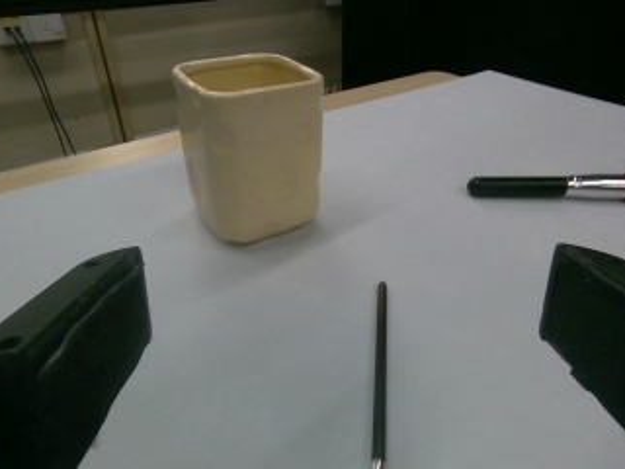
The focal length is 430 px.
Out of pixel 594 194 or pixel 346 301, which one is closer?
pixel 346 301

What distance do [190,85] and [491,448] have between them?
241 millimetres

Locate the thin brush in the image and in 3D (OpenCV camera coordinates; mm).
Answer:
(377, 372), at (33, 70, 216)

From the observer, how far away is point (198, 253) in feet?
0.960

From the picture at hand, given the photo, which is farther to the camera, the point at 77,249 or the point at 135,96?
the point at 135,96

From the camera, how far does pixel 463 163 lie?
0.415 m

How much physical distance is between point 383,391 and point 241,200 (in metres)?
0.142

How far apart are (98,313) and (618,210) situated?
40.1 cm

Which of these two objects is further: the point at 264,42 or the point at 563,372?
the point at 264,42

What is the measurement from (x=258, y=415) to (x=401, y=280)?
0.414 feet

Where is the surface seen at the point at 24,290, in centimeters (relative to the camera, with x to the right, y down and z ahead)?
(-18.1, 3.5, 26.0)

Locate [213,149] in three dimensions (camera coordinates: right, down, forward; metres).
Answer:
(-0.059, -0.050, 0.250)

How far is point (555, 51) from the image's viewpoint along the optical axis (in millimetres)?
1067

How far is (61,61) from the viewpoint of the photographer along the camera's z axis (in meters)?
1.210

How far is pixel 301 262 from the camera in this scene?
11.32 inches

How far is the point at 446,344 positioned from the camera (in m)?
0.233

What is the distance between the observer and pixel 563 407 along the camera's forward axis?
0.670 feet

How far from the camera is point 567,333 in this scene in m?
0.086
